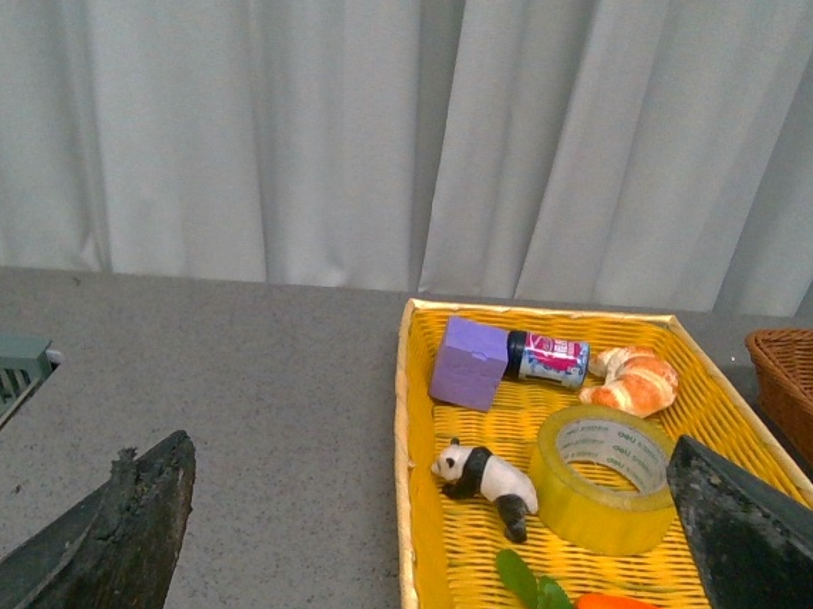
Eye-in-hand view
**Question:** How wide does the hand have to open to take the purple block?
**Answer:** 0.061 m

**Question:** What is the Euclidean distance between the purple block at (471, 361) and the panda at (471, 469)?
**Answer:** 0.116 m

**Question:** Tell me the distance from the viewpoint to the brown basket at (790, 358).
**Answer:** 0.584 m

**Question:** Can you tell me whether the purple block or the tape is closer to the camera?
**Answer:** the tape

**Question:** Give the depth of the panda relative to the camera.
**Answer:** 0.425 m

